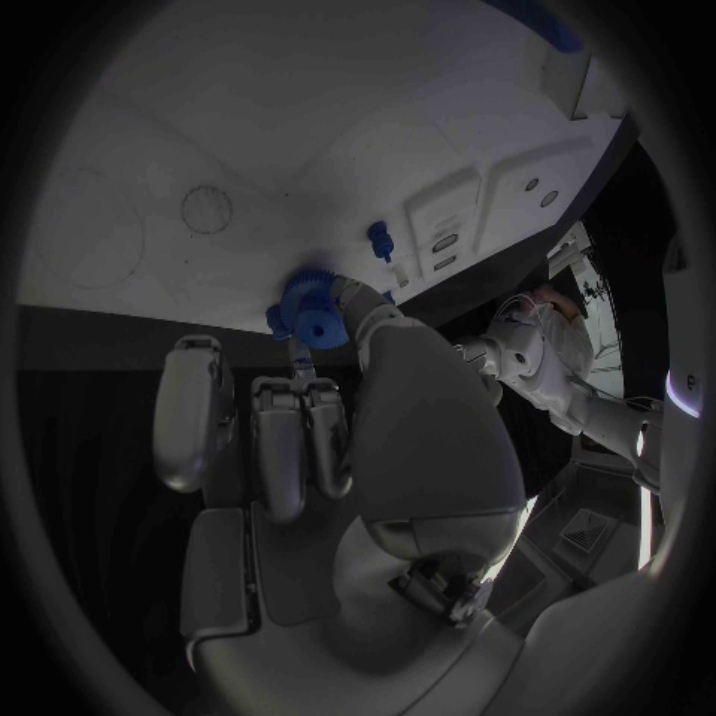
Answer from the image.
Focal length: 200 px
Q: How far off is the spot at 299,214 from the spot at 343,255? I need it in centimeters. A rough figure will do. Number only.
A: 5
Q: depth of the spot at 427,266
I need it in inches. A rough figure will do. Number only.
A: 7
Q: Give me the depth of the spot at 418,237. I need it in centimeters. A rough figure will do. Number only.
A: 13
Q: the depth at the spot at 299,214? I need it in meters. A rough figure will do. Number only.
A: 0.09
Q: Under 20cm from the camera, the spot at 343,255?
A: yes
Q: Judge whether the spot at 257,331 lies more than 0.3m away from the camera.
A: no
